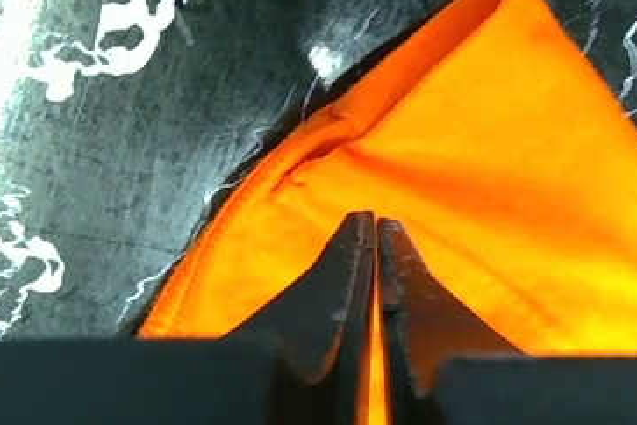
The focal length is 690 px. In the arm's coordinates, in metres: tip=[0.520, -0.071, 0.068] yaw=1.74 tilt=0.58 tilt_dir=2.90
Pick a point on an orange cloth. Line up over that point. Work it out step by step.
Orange cloth: pixel (485, 136)
Spot straight below the gripper: (339, 163)
Gap right in the image ≈ 0.041 m
Gap up in the image ≈ 0.006 m
Image right, in the arm's axes = (cos(yaw), sin(yaw)) = (cos(1.74), sin(1.74)) = (-0.168, 0.986)
Image up, in the arm's axes = (-sin(yaw), cos(yaw)) = (-0.986, -0.168)
Move = gap right × image right + gap up × image up = 0.041 × (-0.168, 0.986) + 0.006 × (-0.986, -0.168) = (-0.013, 0.039) m
New position = tip + move = (0.520, -0.071) + (-0.013, 0.039) = (0.507, -0.032) m
Length of the move = √((-0.013)² + 0.039²) = 0.041 m
Lined up before moving (within 0.02 m)? 0.041 ≥ 0.02, so no
